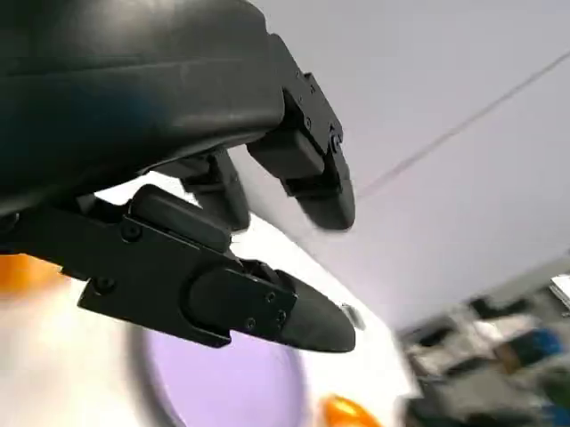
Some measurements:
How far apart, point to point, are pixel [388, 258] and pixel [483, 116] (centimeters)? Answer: Roughly 29.4 cm.
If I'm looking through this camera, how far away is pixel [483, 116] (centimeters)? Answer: Roughly 51.8 cm.
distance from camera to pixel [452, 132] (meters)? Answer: Roughly 0.533 m.
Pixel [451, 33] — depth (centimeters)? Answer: Roughly 45.8 cm.
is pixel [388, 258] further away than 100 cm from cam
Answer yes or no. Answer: No.
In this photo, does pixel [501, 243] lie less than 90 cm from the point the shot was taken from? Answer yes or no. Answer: Yes.
